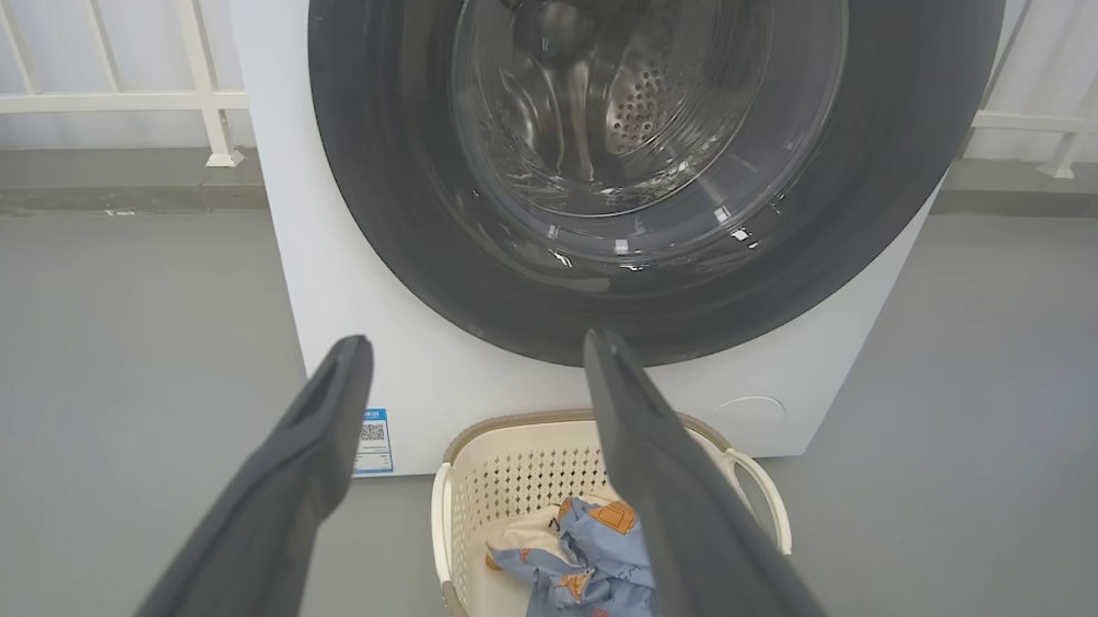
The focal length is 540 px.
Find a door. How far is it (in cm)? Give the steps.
Position in the image: (921, 91)
Edges: (317, 119), (971, 119)
Apparent span = 971 - 317 = 654 px
True span ≈ 46.1 cm
Distance from the camera = focal length · true span / apparent span = 540 · 46.1 / 654 = 38.1 cm
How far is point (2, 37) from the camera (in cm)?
104.8
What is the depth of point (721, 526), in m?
0.06
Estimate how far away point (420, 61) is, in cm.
37.1
